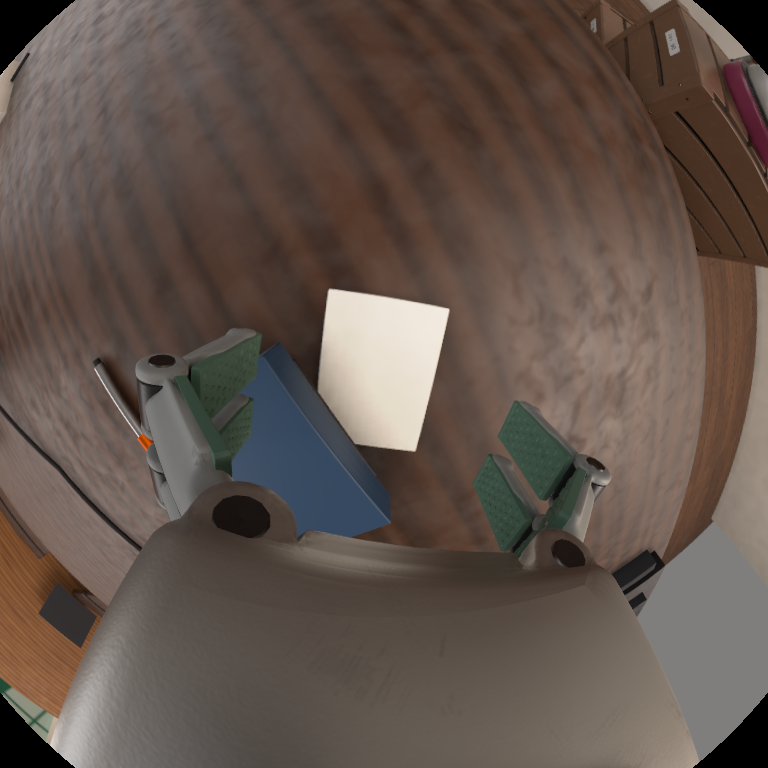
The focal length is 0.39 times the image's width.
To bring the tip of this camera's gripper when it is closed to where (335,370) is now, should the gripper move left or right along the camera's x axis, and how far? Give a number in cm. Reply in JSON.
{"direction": "left", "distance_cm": 4.0}

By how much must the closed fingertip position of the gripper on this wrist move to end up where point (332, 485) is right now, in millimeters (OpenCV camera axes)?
(-40, 66, 100)

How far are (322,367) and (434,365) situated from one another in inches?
3.78

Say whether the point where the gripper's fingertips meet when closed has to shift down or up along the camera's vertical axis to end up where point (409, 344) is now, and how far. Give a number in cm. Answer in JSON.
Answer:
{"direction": "up", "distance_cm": 4.8}

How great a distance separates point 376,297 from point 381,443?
0.14 m

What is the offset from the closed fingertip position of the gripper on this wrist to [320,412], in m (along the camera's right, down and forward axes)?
(-0.048, 0.007, 0.102)

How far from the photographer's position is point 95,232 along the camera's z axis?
185 mm

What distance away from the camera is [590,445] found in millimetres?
298

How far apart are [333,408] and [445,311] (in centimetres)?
13.0

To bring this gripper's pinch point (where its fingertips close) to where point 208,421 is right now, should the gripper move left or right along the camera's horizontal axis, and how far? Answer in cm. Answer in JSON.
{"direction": "left", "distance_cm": 3.3}

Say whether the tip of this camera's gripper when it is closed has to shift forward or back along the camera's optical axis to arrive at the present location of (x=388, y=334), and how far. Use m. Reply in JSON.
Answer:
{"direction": "forward", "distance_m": 0.113}

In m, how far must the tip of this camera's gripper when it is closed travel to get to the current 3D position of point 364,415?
0.14

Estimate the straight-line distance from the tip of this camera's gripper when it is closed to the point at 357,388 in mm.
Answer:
133

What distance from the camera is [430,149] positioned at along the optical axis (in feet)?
0.61

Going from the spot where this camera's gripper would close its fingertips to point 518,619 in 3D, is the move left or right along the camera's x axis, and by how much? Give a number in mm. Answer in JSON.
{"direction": "right", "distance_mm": 19}

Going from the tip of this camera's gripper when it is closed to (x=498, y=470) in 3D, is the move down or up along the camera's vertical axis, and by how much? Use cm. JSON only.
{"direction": "down", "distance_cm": 2.4}

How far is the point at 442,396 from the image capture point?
0.875ft

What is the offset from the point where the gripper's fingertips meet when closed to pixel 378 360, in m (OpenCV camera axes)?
(-0.003, -0.035, 0.121)

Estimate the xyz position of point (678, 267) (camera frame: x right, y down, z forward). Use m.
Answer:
(0.358, -0.142, 0.213)

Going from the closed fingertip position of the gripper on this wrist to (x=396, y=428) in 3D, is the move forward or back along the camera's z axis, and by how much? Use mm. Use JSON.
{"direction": "forward", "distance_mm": 146}
